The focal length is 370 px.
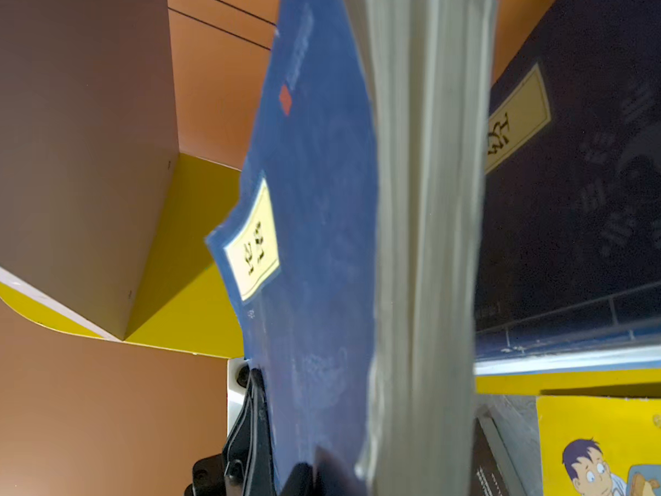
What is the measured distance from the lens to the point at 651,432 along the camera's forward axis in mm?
241

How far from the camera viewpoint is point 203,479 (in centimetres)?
21.9

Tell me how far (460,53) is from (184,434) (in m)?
0.745

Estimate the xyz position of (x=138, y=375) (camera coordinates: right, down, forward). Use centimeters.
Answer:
(-33.6, 21.3, 66.4)

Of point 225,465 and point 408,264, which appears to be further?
point 225,465

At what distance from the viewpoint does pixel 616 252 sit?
0.386ft

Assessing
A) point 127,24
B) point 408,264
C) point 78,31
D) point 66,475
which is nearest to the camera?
point 408,264

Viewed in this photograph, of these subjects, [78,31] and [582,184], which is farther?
[78,31]

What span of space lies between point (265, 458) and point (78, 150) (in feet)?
0.532

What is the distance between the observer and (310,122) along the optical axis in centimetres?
8.6

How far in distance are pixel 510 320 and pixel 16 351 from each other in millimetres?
761

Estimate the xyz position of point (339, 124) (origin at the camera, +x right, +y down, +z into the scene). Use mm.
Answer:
(2, -22, 72)

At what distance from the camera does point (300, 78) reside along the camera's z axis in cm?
8.9

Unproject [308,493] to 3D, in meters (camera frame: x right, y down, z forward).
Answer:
(-0.005, 0.054, 0.084)

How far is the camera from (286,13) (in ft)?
0.304

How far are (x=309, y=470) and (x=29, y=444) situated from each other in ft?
2.384

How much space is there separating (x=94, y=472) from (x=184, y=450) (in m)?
0.134

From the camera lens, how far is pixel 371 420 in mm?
59

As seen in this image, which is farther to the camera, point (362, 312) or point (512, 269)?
point (512, 269)

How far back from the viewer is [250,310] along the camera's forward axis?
0.199 meters

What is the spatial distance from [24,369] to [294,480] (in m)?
0.733

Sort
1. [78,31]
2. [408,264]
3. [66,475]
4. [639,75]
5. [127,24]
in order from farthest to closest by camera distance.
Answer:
1. [66,475]
2. [127,24]
3. [78,31]
4. [639,75]
5. [408,264]

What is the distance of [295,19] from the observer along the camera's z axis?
8.7cm
